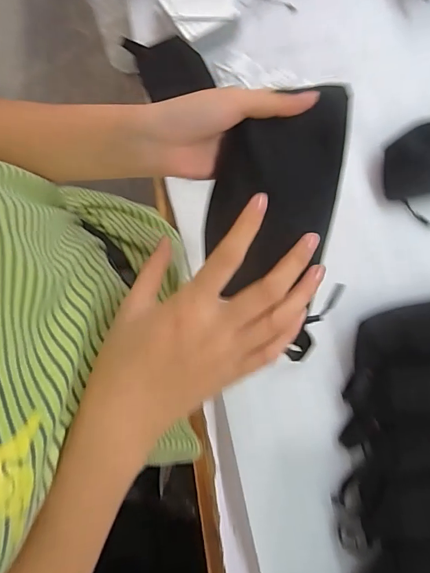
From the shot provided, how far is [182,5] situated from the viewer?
0.56 metres

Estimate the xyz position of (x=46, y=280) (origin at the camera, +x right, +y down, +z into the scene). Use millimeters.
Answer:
(-108, -9, 278)

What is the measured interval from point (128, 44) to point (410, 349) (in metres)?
0.58

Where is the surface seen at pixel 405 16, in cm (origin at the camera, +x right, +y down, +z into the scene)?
(29.3, -41.5, 54.0)

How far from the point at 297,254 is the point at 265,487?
1.158 ft

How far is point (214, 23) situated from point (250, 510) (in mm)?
635

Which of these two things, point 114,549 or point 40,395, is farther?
point 114,549

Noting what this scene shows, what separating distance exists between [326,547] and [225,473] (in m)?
0.13

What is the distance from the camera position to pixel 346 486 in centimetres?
50.1

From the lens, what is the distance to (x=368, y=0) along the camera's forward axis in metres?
0.55

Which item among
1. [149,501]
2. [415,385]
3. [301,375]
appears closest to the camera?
[415,385]

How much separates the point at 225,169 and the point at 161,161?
65 mm

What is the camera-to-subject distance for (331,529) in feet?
1.65

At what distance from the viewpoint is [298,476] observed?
1.691 feet

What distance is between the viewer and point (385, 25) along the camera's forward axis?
545 millimetres

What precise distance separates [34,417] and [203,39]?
539mm

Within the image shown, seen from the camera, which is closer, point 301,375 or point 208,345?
point 208,345

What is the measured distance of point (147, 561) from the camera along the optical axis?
0.89 meters

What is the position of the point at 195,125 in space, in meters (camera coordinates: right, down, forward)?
(-0.013, -0.115, 0.274)

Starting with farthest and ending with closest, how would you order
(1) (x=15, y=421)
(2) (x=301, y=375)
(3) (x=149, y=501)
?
(3) (x=149, y=501) → (2) (x=301, y=375) → (1) (x=15, y=421)

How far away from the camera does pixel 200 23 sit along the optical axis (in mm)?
555

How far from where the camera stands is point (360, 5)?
0.55 m

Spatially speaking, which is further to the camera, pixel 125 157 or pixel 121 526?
pixel 121 526
